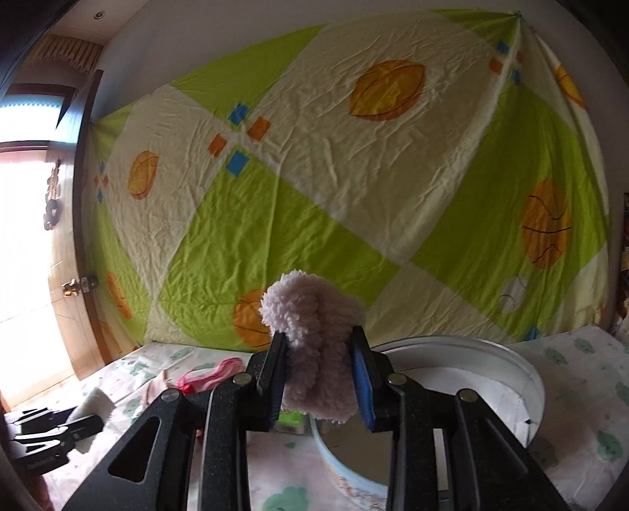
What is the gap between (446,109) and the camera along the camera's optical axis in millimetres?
283

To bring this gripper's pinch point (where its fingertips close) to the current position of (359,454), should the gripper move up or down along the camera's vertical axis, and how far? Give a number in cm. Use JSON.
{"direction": "down", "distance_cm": 14.9}

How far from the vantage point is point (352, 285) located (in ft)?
1.269

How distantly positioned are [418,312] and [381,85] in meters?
0.392

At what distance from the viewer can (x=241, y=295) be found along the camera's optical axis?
0.431m

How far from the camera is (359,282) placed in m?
0.383

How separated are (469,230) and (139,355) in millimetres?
806

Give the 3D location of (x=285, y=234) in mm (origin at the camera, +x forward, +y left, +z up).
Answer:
(385, 51, 59)

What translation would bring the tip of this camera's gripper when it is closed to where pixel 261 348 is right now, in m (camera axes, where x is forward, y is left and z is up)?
(0.348, 0.118, -0.124)

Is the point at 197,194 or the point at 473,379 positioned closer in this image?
the point at 473,379

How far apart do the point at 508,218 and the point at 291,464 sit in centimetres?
48.1

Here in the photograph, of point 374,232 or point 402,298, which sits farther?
point 402,298

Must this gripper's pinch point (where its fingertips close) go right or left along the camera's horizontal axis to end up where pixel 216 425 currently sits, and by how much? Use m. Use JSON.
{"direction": "left", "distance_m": 0.030}

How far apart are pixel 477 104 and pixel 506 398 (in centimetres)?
45.4

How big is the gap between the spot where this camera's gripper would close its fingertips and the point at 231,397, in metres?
0.068

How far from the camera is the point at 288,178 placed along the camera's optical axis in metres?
0.365

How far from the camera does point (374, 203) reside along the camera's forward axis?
0.346 meters

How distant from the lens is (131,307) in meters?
0.573

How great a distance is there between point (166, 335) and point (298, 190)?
0.522m

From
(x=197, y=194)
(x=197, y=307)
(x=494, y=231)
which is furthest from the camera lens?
(x=197, y=307)

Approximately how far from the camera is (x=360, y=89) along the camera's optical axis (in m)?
0.307

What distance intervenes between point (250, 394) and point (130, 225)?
637 mm

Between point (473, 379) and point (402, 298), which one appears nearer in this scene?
point (473, 379)

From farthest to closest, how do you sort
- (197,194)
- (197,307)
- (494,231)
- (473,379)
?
(197,307) > (197,194) > (494,231) > (473,379)

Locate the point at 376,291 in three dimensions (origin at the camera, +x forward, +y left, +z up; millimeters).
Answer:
(389, -97, -34)

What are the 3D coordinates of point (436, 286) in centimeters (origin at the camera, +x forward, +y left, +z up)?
(37.3, -20.2, -2.7)

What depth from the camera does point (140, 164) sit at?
0.441 m
